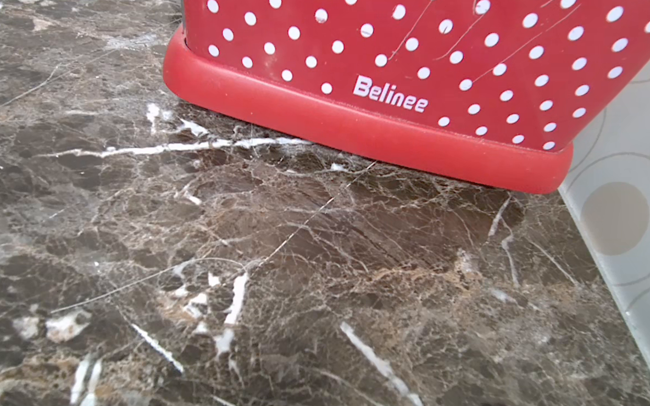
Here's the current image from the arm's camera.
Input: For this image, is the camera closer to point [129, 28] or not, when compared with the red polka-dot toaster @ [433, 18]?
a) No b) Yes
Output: a
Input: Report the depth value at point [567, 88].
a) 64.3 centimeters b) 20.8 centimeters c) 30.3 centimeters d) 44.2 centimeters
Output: b
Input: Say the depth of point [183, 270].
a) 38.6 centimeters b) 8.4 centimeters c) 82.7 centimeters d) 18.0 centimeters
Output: d
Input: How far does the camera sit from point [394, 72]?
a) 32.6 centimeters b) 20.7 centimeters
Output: b
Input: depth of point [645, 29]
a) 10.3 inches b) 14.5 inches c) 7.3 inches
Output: c
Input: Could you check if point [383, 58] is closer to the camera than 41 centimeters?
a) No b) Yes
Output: b
